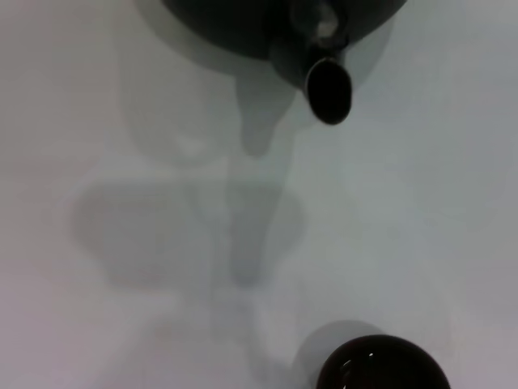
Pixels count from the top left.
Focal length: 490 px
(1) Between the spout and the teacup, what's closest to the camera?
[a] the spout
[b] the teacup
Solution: [a] the spout
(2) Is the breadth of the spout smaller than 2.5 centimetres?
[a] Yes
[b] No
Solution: [a] Yes
